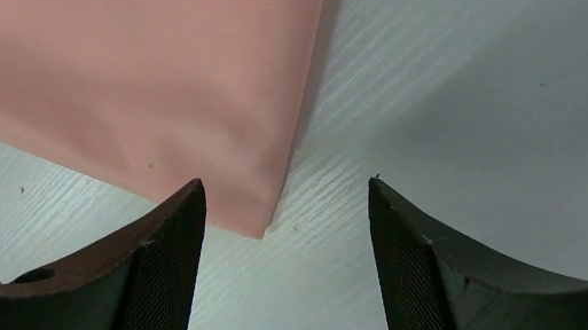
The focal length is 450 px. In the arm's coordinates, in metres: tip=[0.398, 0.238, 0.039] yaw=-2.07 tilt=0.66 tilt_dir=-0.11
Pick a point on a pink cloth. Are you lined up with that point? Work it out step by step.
Pink cloth: at (123, 33)
Spot straight below the gripper: (304, 157)
Gap right in the image ≈ -0.076 m
Gap up in the image ≈ 0.046 m
Image right, in the arm's axes = (cos(yaw), sin(yaw)) = (cos(-2.07), sin(-2.07)) = (-0.479, -0.878)
Image up, in the arm's axes = (-sin(yaw), cos(yaw)) = (0.878, -0.479)
Move = gap right × image right + gap up × image up = -0.076 × (-0.479, -0.878) + 0.046 × (0.878, -0.479) = (0.077, 0.045) m
New position = tip + move = (0.398, 0.238) + (0.077, 0.045) = (0.475, 0.283) m
Distance to move = √(0.077² + 0.045²) = 0.089 m
Lined up (within 0.02 m)? 0.089 ≥ 0.02, so no
